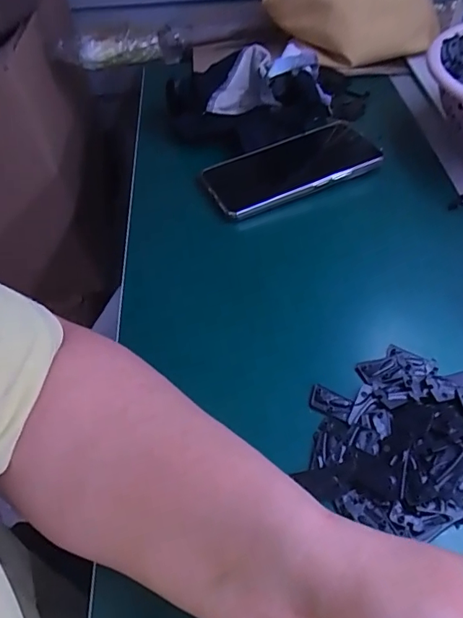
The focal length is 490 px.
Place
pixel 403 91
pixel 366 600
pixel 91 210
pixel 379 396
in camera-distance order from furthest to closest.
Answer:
pixel 91 210
pixel 403 91
pixel 379 396
pixel 366 600

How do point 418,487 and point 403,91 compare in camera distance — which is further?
point 403,91

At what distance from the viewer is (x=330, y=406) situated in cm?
31.6

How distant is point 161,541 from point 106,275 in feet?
2.025

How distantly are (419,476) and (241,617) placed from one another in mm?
134

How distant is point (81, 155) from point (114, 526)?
0.628 metres

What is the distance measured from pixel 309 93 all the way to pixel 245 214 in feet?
0.468

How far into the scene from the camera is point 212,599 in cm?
19.4

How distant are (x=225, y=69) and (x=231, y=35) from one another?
195 millimetres

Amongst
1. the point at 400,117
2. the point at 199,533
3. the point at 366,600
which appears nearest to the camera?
the point at 366,600

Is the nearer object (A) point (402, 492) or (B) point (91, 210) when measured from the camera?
(A) point (402, 492)

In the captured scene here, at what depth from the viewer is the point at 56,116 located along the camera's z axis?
69.5cm

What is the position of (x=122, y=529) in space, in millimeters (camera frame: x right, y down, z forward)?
(-47, 95, 212)

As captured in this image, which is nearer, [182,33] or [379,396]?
[379,396]

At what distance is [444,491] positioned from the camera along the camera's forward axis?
267 mm

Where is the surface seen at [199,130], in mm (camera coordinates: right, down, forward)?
(-33, -178, 491)

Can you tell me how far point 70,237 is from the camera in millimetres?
759

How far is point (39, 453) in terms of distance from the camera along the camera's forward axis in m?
0.239

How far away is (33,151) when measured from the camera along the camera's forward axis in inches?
28.42

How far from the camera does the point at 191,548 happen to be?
196mm

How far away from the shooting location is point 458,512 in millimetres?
268

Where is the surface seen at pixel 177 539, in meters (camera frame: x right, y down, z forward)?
(-0.022, 0.093, 0.198)
